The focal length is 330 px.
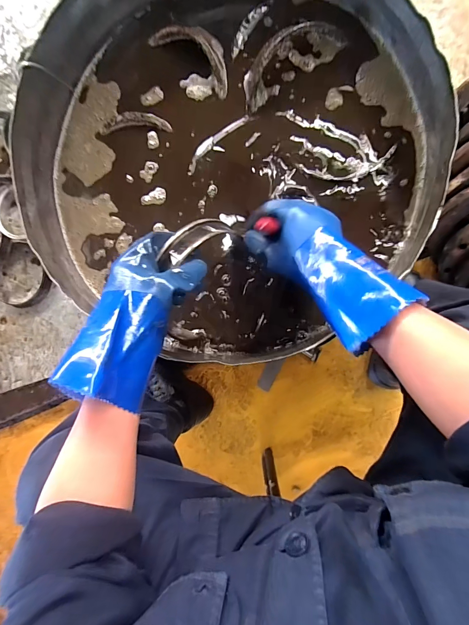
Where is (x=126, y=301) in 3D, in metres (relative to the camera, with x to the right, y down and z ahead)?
(-0.110, -0.011, 0.337)

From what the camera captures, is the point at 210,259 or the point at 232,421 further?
the point at 232,421

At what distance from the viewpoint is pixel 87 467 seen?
31.0cm

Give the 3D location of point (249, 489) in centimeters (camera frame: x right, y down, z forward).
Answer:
(3.6, 43.2, 80.8)

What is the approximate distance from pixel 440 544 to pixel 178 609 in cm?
18.2

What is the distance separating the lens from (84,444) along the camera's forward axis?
314 mm

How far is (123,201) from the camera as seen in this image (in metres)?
0.53

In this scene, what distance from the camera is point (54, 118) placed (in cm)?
52.4

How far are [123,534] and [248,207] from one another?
43.5 cm

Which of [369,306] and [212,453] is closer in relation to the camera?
[369,306]

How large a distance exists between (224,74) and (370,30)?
216 mm

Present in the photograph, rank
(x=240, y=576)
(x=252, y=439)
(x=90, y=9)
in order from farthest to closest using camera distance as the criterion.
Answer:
(x=252, y=439)
(x=90, y=9)
(x=240, y=576)

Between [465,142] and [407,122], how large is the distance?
268mm

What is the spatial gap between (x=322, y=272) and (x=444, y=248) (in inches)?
19.77

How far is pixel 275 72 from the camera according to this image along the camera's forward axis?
496mm

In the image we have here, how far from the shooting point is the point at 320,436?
78.6 centimetres

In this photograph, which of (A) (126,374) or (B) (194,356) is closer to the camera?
(A) (126,374)

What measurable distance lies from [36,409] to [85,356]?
2.302ft

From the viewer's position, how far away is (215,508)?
416 millimetres

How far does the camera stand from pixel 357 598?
0.21 metres

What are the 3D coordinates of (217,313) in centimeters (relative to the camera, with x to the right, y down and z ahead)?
(-2.6, 0.2, 49.6)

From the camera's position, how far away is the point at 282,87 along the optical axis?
497mm

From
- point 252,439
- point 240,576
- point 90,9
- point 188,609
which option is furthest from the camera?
point 252,439
